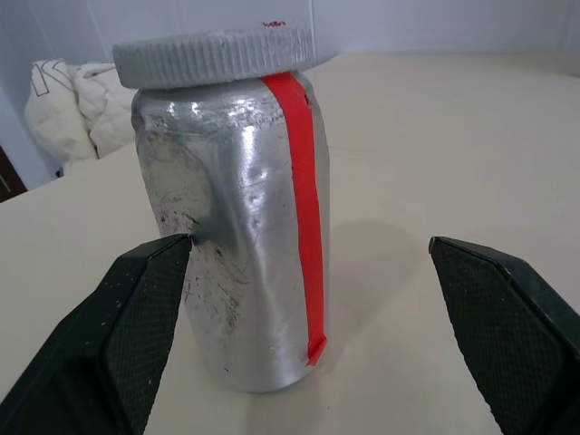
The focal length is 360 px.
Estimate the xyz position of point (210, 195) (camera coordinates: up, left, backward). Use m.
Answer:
(0.005, 0.020, -0.091)

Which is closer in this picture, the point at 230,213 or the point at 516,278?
the point at 516,278

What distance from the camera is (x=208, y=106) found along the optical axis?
82 millimetres

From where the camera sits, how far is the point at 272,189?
0.092m

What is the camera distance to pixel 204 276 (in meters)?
0.110

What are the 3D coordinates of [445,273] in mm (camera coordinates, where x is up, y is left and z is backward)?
(-15, -41, -93)

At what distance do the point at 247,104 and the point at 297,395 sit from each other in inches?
3.84

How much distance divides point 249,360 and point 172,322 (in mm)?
44

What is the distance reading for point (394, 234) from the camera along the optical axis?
189 millimetres

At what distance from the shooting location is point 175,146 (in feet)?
0.286

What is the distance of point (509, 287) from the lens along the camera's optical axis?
6.7 centimetres

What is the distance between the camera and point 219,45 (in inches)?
3.07

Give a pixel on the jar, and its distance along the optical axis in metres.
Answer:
(241, 236), 0.095 metres

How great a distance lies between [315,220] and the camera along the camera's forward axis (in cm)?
10.5

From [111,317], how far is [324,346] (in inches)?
3.65

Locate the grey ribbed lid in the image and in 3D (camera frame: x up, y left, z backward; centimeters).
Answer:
(214,55), at (3.5, 1.6, -7.9)

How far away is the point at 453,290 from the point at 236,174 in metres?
0.060

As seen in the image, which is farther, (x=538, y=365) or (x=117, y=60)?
(x=117, y=60)

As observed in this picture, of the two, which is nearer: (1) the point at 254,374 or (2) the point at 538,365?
(2) the point at 538,365
